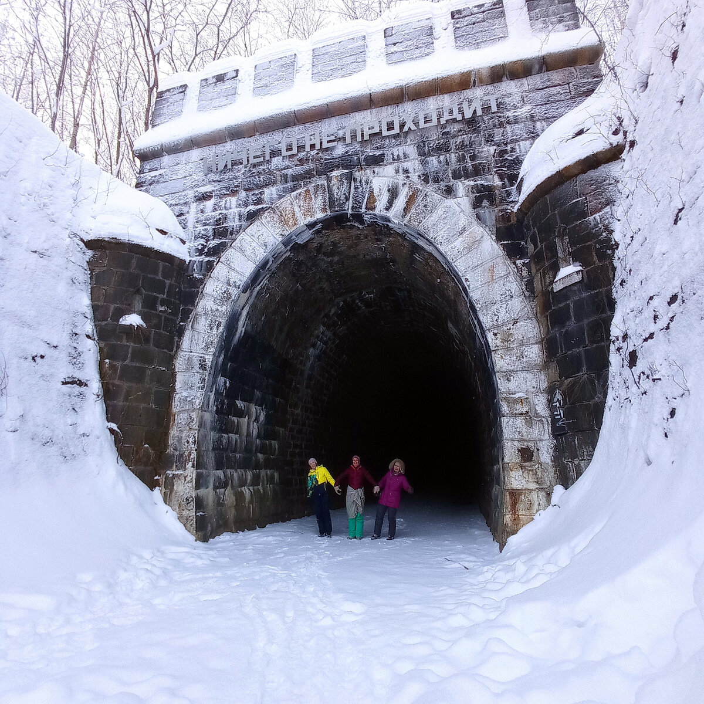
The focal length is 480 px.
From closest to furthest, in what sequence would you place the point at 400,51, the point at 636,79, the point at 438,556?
1. the point at 636,79
2. the point at 438,556
3. the point at 400,51

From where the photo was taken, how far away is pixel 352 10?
44.3 ft

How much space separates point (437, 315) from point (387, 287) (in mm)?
992

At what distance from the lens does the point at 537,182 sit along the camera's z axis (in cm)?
482

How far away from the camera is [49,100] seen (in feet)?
39.3

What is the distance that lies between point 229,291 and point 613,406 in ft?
14.7

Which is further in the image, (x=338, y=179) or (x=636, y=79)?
(x=338, y=179)

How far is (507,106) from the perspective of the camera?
18.6ft

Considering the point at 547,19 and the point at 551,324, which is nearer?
the point at 551,324

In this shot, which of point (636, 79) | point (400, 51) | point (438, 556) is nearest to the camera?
point (636, 79)

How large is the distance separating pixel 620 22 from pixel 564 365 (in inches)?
185

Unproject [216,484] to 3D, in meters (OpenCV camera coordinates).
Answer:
(-1.71, 1.68, 6.01)

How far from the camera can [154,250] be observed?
5.94 metres

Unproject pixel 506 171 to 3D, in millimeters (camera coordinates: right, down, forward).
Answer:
(1778, -2089, 5488)

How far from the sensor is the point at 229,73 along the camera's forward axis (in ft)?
23.2

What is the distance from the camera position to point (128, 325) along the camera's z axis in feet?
18.7

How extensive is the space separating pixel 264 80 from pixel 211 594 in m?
6.61

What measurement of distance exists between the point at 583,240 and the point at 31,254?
19.0 ft

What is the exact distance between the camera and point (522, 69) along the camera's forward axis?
18.6 feet

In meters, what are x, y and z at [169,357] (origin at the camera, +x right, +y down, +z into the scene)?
(-2.31, 0.07, 6.04)

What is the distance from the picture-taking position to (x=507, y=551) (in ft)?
14.9

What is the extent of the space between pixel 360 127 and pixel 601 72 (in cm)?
288

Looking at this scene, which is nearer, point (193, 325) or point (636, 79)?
point (636, 79)
